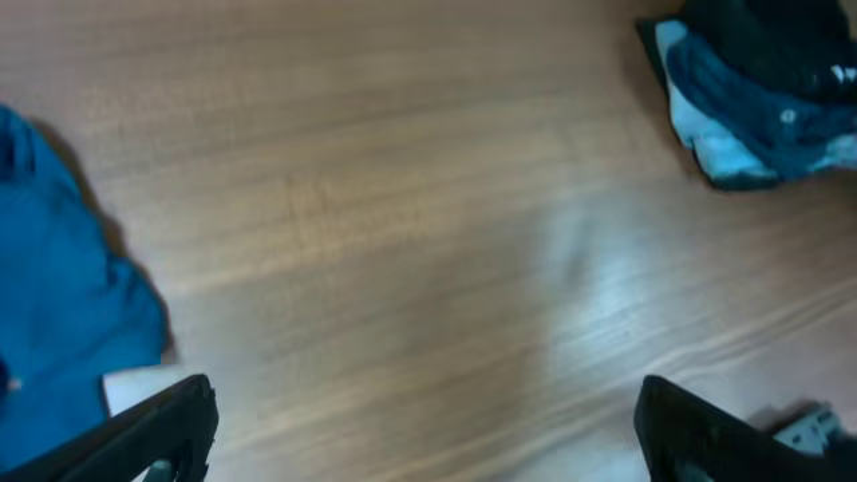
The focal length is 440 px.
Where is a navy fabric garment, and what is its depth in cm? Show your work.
Location: (784, 126)
Edges: (670, 74), (826, 146)
Size in pixels = √((826 − 670)² + (146 − 74)²) = 172 px
True size ≈ 23.3 cm
Distance = focal length × true size / size in pixels = 440 × 23.3 / 172 = 59.6 cm
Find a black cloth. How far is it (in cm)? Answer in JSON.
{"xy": [781, 39], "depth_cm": 57.3}
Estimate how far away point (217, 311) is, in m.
0.415
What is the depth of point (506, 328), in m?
0.483
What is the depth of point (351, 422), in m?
0.415
